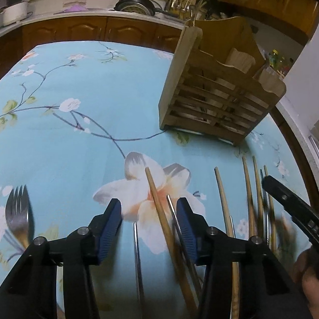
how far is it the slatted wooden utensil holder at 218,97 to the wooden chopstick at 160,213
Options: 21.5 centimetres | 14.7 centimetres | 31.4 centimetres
14.7 centimetres
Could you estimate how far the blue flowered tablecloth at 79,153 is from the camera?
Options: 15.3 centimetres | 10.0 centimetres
15.3 centimetres
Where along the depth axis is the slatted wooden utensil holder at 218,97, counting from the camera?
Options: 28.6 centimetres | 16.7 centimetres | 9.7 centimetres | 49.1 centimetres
16.7 centimetres
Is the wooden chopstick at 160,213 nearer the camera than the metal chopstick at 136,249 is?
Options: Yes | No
No
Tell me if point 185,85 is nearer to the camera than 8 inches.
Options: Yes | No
Yes
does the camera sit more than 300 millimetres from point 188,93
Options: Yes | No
No
